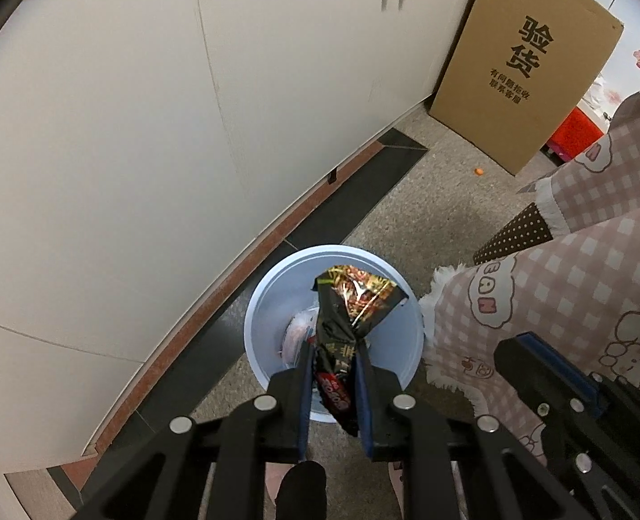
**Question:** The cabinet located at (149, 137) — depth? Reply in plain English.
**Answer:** It's about 23.5 centimeters away.

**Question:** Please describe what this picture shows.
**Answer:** The picture shows a black gripper holding a dark, shiny snack wrapper over a pale blue bin on a speckled floor, with white panels on the left, and a cardboard box and pink checked fabric on the right.

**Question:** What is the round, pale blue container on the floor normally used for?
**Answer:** It is normally used for collecting rubbish.

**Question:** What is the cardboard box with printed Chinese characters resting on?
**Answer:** The cardboard box is resting on the floor.

